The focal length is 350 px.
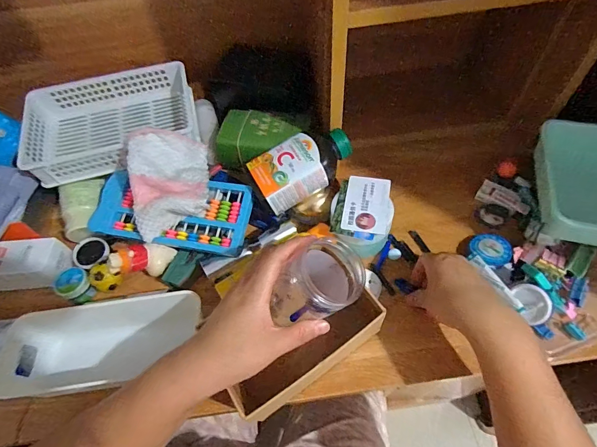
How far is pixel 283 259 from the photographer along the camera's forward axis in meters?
0.31

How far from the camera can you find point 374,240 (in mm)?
424

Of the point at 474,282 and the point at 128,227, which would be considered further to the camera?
the point at 128,227

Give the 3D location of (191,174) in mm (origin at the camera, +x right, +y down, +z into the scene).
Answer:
(-139, -64, 460)

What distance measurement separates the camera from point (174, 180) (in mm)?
436

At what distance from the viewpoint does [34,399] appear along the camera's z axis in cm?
40.0

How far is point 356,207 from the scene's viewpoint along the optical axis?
445mm

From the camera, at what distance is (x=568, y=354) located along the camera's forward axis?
1.308ft

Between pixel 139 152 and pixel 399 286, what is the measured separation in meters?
0.36

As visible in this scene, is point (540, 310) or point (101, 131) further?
point (101, 131)

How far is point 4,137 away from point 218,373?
2.039 ft

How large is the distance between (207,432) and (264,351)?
348mm

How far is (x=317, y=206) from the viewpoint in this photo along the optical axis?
496mm

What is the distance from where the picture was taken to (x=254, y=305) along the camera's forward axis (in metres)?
0.30

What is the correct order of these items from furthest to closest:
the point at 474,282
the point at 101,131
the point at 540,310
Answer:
1. the point at 101,131
2. the point at 540,310
3. the point at 474,282

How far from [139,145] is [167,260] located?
0.15 metres

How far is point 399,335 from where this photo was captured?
1.390 feet

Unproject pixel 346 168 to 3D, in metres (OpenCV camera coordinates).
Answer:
(0.075, -0.086, 0.552)

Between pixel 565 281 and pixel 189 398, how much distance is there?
1.445 ft

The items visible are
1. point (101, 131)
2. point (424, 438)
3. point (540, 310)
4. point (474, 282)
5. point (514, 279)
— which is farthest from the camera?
point (424, 438)

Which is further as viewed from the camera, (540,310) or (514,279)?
(514,279)

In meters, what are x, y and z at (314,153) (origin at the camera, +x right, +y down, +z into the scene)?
(0.019, -0.087, 0.437)

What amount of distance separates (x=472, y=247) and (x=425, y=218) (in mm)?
75
